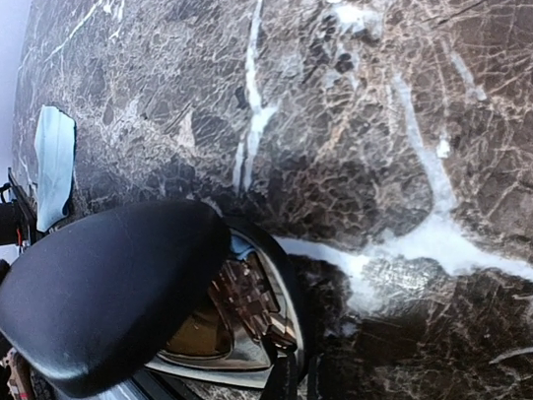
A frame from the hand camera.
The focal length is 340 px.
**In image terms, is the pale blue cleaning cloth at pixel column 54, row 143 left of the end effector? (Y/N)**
Y

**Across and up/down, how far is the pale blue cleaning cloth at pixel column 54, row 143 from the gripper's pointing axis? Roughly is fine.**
It's 0.22m to the left and 0.03m up.

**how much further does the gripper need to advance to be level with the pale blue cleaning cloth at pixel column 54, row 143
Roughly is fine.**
Estimated 0.18m.

